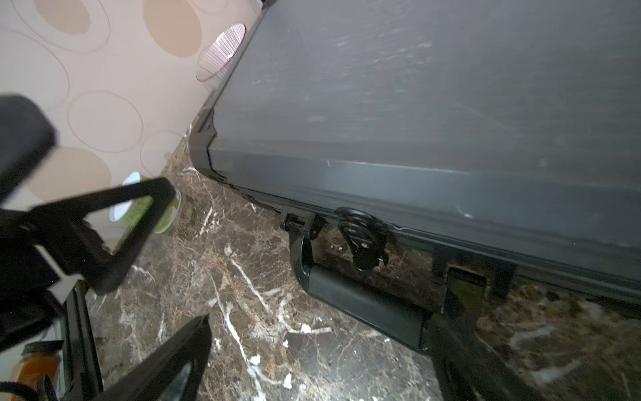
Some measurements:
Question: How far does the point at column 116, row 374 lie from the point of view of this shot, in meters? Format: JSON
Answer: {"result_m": 0.29}

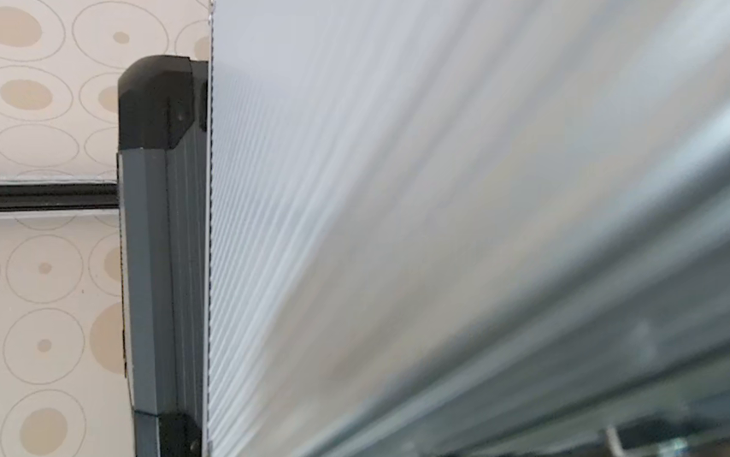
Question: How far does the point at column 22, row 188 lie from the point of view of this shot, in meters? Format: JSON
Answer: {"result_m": 0.86}

